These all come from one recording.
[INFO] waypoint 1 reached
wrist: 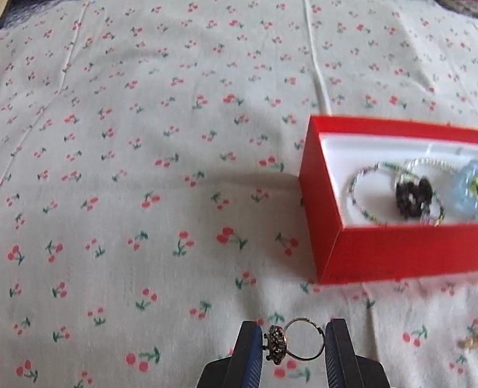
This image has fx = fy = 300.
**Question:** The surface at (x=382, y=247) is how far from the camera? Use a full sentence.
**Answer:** Along the camera's viewing axis, the surface at (x=382, y=247) is 176 millimetres out.

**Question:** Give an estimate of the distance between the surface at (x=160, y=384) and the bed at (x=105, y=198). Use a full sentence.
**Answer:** Between the surface at (x=160, y=384) and the bed at (x=105, y=198), the distance is 139 millimetres.

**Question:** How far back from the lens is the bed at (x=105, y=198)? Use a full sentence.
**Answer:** Along the camera's viewing axis, the bed at (x=105, y=198) is 249 millimetres out.

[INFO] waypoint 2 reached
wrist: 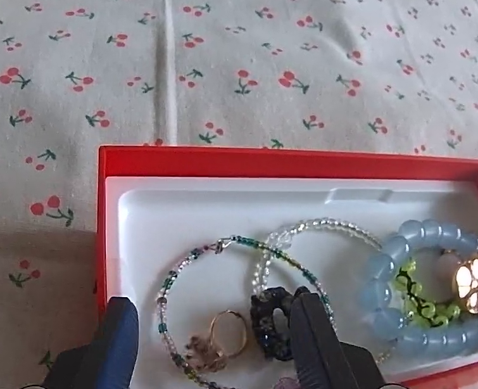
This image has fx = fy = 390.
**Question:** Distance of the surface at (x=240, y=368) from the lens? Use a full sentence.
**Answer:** The range from the camera to the surface at (x=240, y=368) is 140 millimetres.

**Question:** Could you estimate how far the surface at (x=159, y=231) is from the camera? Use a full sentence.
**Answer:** The distance between the camera and the surface at (x=159, y=231) comes out to 164 millimetres.

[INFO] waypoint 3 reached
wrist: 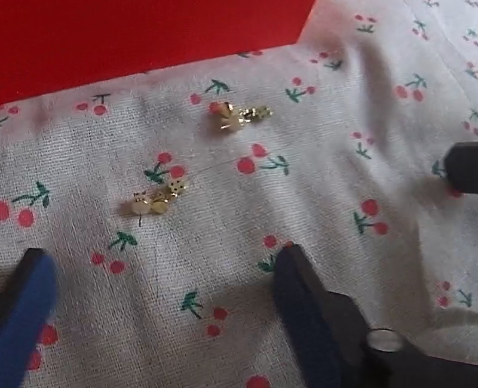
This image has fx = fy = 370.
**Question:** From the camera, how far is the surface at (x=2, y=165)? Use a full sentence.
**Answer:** From where the picture was taken, the surface at (x=2, y=165) is about 123 millimetres away.

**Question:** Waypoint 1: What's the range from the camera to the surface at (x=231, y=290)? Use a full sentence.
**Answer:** The surface at (x=231, y=290) sits 200 millimetres from the camera.

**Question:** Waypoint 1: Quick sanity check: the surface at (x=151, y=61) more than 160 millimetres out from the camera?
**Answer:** yes

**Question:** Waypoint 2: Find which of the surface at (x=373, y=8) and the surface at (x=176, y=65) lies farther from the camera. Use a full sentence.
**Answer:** Between the surface at (x=373, y=8) and the surface at (x=176, y=65), the greater distance from the camera belongs to the surface at (x=373, y=8).

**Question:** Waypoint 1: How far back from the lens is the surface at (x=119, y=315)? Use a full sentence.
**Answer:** The distance between the lens and the surface at (x=119, y=315) is 190 millimetres.

